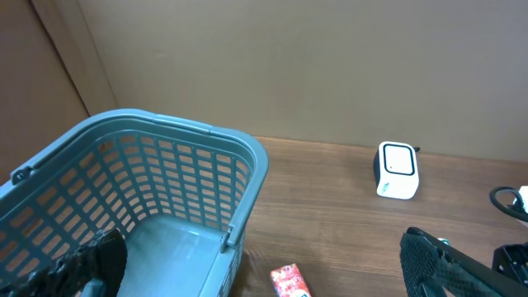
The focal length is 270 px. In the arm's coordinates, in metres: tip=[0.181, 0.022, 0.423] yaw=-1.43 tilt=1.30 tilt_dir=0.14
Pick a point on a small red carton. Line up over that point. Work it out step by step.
Small red carton: at (288, 280)
Going straight down, the gripper lands: below the picture
Offset right in the picture ≈ 0.052 m
Offset up in the picture ≈ 0.155 m
Picture right, in the arm's axes = (cos(yaw), sin(yaw)) = (cos(-1.43), sin(-1.43)) = (0.140, -0.990)
Picture up, in the arm's axes = (-sin(yaw), cos(yaw)) = (0.990, 0.140)
Move = offset right * picture right + offset up * picture up = 0.052 * (0.140, -0.990) + 0.155 * (0.990, 0.140) = (0.161, -0.030) m
New position = tip + move = (0.181, 0.022) + (0.161, -0.030) = (0.342, -0.008) m
Length of the move = sqrt(0.161^2 + (-0.030)^2) = 0.164 m
Already lined up (within 0.02 m)? 0.164 >= 0.02, so no
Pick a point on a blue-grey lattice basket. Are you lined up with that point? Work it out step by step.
Blue-grey lattice basket: at (247, 165)
Going straight down, the gripper lands: below the picture
Offset right in the picture ≈ -0.021 m
Offset up in the picture ≈ 0.210 m
Picture right, in the arm's axes = (cos(yaw), sin(yaw)) = (cos(-1.43), sin(-1.43)) = (0.140, -0.990)
Picture up, in the arm's axes = (-sin(yaw), cos(yaw)) = (0.990, 0.140)
Move = offset right * picture right + offset up * picture up = -0.021 * (0.140, -0.990) + 0.210 * (0.990, 0.140) = (0.205, 0.050) m
New position = tip + move = (0.181, 0.022) + (0.205, 0.050) = (0.386, 0.072) m
Length of the move = sqrt(0.205^2 + 0.050^2) = 0.211 m
Lined up (within 0.02 m)? 0.211 >= 0.02, so no
